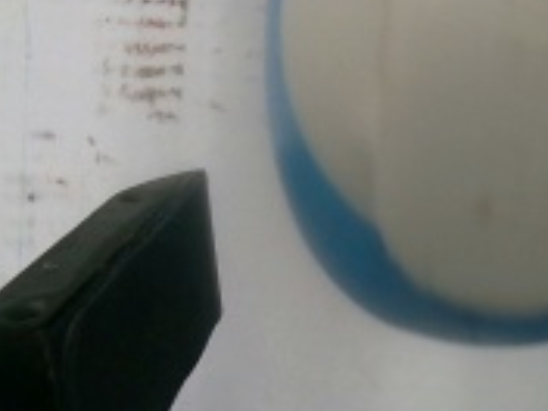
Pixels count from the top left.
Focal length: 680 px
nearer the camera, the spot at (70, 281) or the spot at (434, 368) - The spot at (70, 281).
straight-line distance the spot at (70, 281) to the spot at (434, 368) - 284 mm.
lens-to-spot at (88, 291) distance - 88 mm.
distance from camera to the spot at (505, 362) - 334 mm.
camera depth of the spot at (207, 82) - 344 mm.
